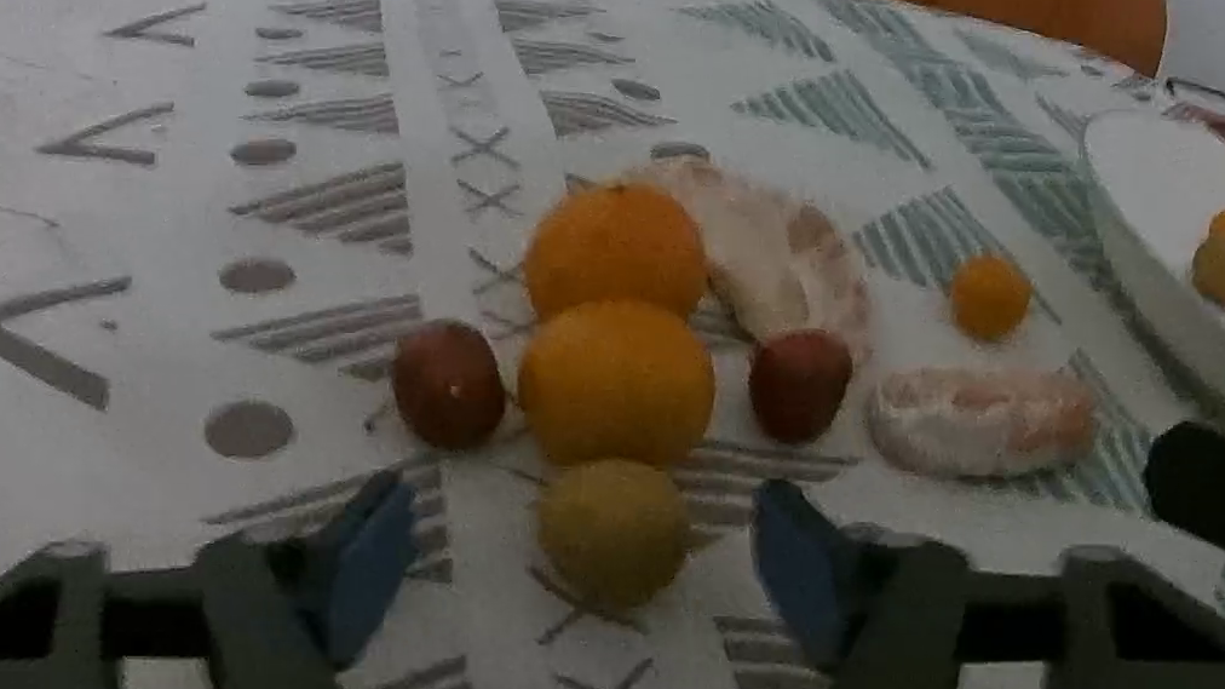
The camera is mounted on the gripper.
Sweeping across the picture rightward, which of the small orange fruit at pixel (990, 292) or the brownish fruit at pixel (446, 380) gets touched last? the small orange fruit
Which side edge, right or left, would the small orange fruit at pixel (990, 292) leave the frame through if it took the shortest horizontal path out? right
